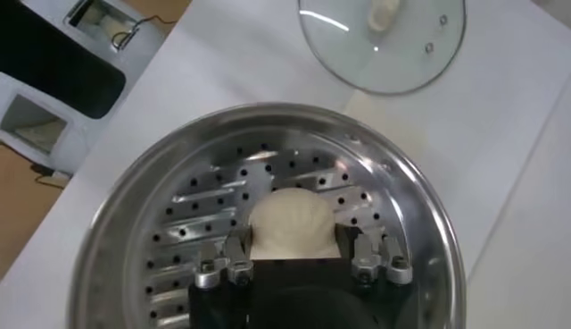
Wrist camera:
From the lens, pixel [538, 58] is about 51.7 cm away.
The image puts pixel [164, 36] at a depth of 101.4 cm.
Given pixel [93, 251] and pixel [33, 56], the farther one from the lens is pixel [33, 56].
Of pixel [0, 209] and pixel [402, 85], the one farther from the camera is pixel [0, 209].
In camera coordinates, pixel [290, 209] has a depth of 23.2 cm.
Pixel [0, 209] and pixel [402, 85] sit about 141.7 cm from each other.
